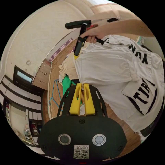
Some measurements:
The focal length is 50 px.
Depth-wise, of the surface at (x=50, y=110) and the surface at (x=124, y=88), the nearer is the surface at (x=124, y=88).
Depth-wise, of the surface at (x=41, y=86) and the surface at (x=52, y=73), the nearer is the surface at (x=52, y=73).
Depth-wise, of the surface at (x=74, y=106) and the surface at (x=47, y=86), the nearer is the surface at (x=74, y=106).
